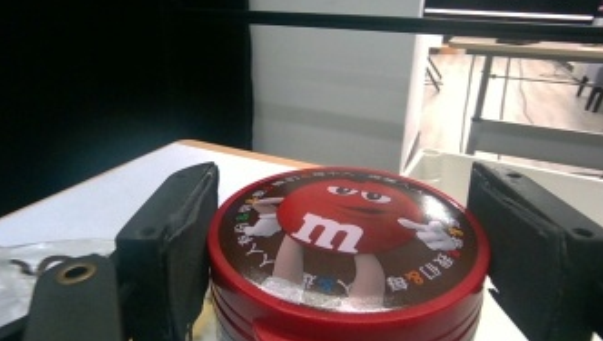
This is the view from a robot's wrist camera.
Question: How far away from the viewer does the point at <527, 31> sit? Tell me briefly.
Answer: Roughly 102 centimetres from the viewpoint.

Question: Is the point at <255, 6> more remote from the camera than the lid near <345, 238>?
Answer: Yep.

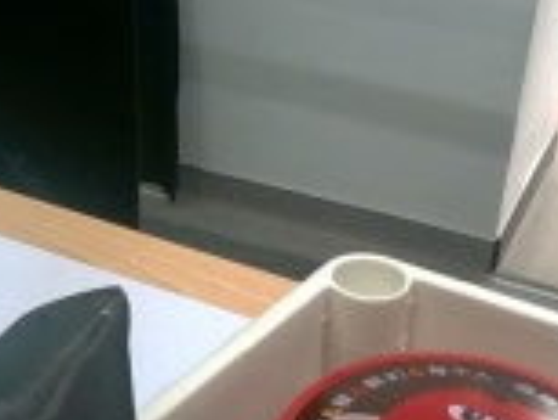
Question: How far away from the viewer does the point at <366, 96> sit? Tell me briefly.
Answer: Roughly 163 centimetres from the viewpoint.

Question: Is the point at <439, 60> more remote from the camera than the point at <12, 34>?
Answer: Yep.

